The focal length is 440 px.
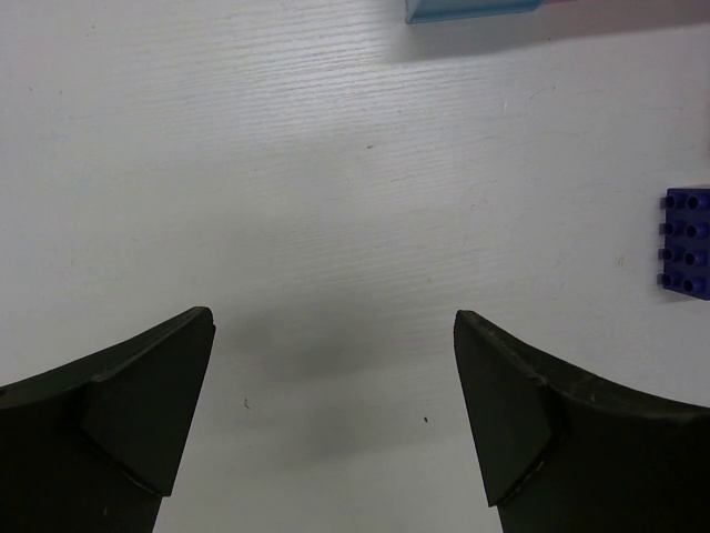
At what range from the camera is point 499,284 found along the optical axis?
0.270m

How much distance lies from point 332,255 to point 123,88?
0.148 meters

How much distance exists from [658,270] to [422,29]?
0.209m

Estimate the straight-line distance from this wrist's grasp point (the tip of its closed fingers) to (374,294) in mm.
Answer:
120

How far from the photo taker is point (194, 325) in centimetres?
13.5

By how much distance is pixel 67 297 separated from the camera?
0.840 feet

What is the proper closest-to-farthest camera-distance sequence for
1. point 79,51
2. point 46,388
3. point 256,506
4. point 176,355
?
point 46,388 → point 176,355 → point 79,51 → point 256,506

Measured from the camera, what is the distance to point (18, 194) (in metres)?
0.244

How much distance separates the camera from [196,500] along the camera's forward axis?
0.287m

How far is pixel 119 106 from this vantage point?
0.780 ft

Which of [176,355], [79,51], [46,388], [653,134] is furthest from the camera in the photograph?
[653,134]

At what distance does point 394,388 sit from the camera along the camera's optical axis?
0.917ft

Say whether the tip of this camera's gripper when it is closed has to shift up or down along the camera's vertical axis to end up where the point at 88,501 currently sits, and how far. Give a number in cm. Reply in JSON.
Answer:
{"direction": "down", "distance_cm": 2.7}

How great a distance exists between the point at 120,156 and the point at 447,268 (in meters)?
0.200

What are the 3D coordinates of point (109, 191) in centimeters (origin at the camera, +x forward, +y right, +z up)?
(24.6, -13.5, 4.5)

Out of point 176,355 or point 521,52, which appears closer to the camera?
point 176,355

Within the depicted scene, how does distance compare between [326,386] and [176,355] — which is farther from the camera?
[326,386]

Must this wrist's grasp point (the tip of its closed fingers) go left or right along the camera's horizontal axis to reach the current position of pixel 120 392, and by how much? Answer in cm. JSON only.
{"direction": "left", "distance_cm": 4.3}

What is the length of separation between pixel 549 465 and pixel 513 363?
2.3cm

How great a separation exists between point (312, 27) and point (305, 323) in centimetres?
16.8

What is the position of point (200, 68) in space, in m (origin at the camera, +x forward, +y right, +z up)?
(0.237, -0.080, 0.111)

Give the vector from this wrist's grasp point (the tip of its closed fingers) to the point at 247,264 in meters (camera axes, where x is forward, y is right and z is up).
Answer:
(0.109, -0.053, 0.020)

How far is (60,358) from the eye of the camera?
0.863 feet

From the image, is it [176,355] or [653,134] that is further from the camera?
[653,134]

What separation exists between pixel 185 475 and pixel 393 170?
0.235 meters

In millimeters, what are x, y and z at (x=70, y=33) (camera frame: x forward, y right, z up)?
(230, -147, 126)

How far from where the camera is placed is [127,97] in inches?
9.34
